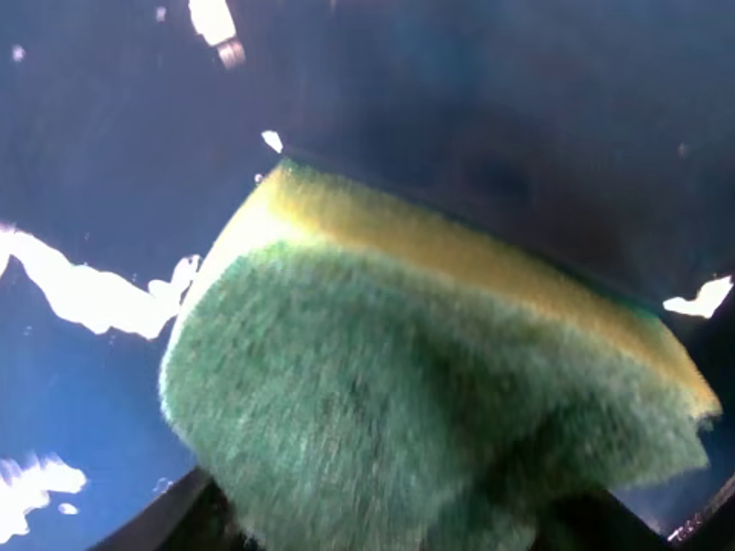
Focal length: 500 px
- From the camera's point of view, how much farther is the surface at (x=127, y=438) than the surface at (x=182, y=380)?
- Approx. 3.8 centimeters
- Depth to the surface at (x=60, y=57), please.
- Approx. 7.1 centimeters
- Which one is farther, camera-wise: the surface at (x=103, y=279) or the surface at (x=481, y=426)?
- The surface at (x=103, y=279)
- I want to know how far the surface at (x=267, y=80) is from the camera.
- Approx. 7.1 centimeters
